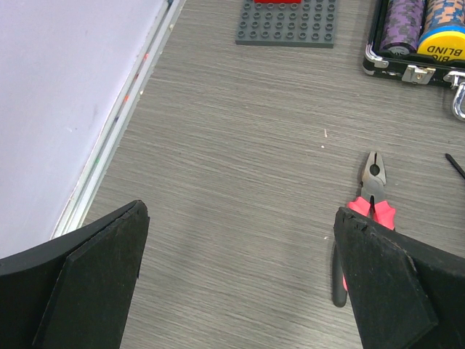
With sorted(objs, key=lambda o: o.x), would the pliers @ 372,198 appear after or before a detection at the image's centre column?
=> after
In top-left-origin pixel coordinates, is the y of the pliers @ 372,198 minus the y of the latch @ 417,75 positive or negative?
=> positive
